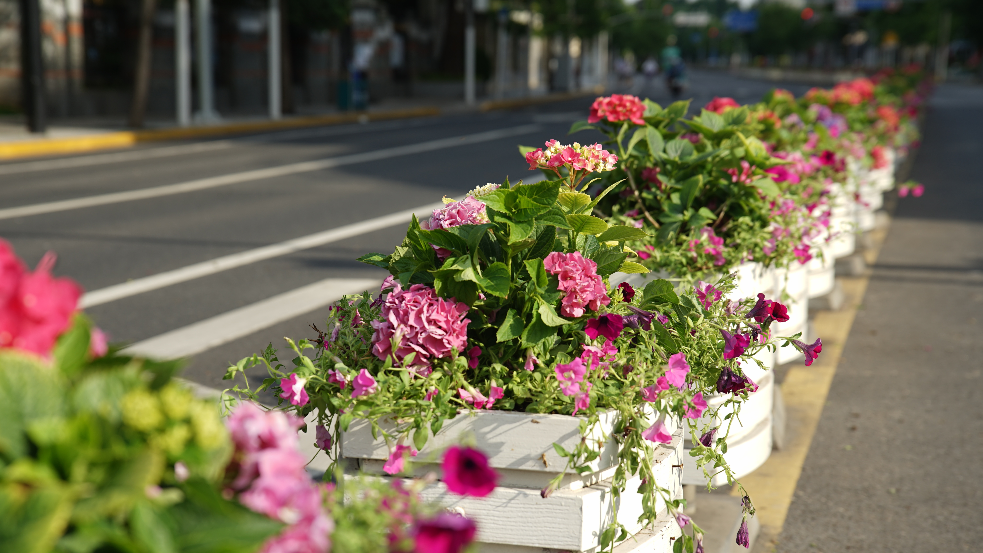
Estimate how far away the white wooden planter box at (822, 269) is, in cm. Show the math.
Edge pixels: (823, 246), (823, 295)
Physical span ≈ 26.6 cm
Apparent span = 295 − 246 = 49 px
Focal length ≈ 990 px
Distance = focal length × physical span ÷ apparent span = 990 × 26.6 ÷ 49 = 537.4 cm
